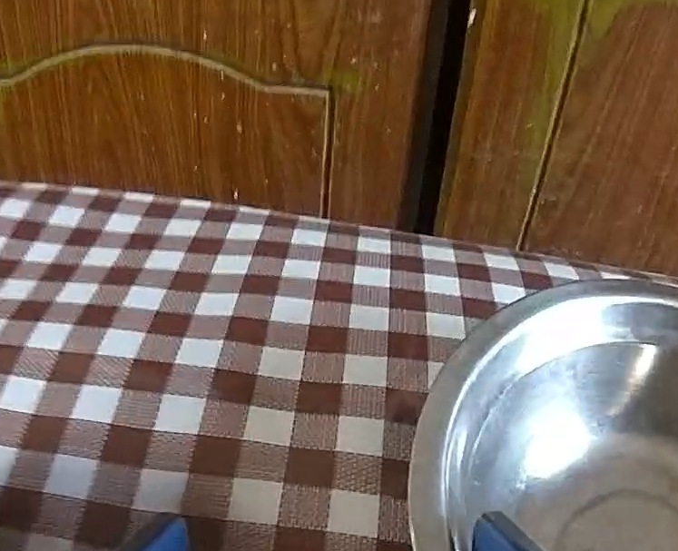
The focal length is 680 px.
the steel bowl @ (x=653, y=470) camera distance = 0.21 metres.
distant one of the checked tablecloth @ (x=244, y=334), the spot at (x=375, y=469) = The checked tablecloth @ (x=244, y=334).
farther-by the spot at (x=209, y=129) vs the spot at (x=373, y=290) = 0.15 metres.
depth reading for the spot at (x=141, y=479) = 0.20 metres.
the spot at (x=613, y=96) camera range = 0.36 metres.
